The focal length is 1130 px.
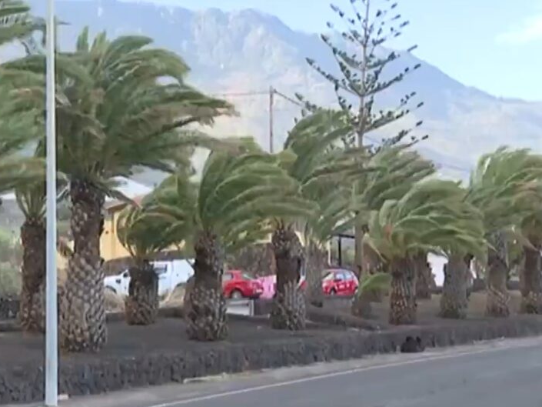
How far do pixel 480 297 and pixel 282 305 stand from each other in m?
25.9

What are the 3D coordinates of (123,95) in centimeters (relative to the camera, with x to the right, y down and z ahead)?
(-294, -216, 2240)

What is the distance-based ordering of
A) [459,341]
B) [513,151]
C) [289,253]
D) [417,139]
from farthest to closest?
1. [417,139]
2. [513,151]
3. [459,341]
4. [289,253]

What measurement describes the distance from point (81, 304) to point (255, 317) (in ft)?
42.4

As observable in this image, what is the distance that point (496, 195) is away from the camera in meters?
41.8

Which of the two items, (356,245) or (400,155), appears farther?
(356,245)

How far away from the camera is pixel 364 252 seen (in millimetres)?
40391

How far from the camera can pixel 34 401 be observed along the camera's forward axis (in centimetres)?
1864

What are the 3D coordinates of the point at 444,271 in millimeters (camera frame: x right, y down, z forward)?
(6445, 2539, 41925)

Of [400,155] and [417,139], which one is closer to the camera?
[400,155]

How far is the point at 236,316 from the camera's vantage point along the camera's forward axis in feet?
114

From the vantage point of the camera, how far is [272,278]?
48.6 metres

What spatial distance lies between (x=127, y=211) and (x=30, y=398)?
11827mm

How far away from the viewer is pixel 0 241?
4059cm

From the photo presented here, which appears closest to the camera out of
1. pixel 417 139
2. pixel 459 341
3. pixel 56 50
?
pixel 56 50

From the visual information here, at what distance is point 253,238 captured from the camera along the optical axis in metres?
31.8

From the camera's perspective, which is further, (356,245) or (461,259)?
(356,245)

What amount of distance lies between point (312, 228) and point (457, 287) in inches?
280

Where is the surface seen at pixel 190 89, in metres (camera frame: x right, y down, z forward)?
(-1.65, -2.33, 23.02)

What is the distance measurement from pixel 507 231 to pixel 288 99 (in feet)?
46.4

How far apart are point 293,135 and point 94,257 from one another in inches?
392

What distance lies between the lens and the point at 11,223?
62524mm

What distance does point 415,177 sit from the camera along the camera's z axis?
128 feet
